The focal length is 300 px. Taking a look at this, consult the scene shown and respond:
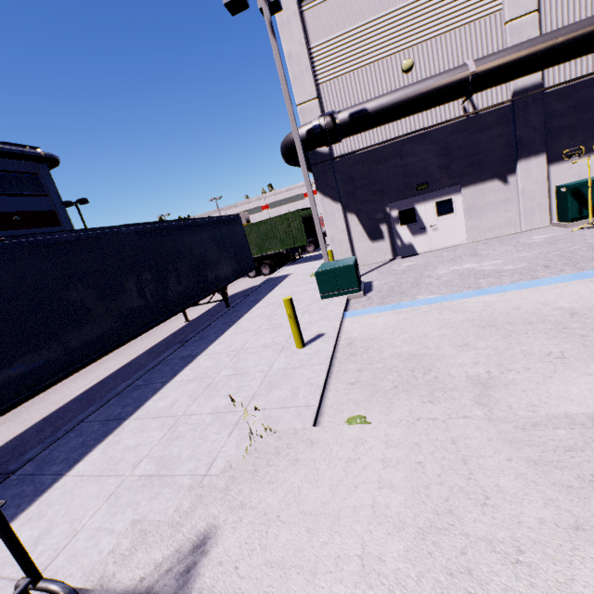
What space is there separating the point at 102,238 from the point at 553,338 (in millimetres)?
9428

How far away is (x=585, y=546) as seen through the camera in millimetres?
1217

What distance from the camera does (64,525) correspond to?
354cm

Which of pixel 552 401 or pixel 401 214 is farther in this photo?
pixel 401 214

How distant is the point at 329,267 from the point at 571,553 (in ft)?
28.6

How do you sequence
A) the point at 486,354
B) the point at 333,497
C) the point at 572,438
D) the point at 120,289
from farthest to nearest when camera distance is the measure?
the point at 120,289, the point at 486,354, the point at 572,438, the point at 333,497

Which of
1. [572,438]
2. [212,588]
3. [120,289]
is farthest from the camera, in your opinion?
[120,289]

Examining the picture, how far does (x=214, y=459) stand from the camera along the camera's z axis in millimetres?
3951

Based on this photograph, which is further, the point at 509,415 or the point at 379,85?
the point at 379,85

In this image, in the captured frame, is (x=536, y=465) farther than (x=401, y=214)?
No

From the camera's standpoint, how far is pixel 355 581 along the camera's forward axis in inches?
51.4

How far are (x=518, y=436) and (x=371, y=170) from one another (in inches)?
500

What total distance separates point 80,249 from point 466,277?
33.1ft

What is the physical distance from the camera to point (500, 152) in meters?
11.9

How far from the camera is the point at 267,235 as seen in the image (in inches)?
774

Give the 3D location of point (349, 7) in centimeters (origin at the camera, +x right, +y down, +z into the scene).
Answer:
(207, -1140, 1171)

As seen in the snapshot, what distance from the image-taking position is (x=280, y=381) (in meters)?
5.47

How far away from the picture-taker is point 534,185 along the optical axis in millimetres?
11836

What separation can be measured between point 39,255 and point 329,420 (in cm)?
633

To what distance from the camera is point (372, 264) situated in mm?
14242

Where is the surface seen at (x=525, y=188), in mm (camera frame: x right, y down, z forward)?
(9190, -4343, 11930)

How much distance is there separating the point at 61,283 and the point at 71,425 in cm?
288

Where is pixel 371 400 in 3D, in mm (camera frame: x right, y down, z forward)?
(1116, 1546, 4438)
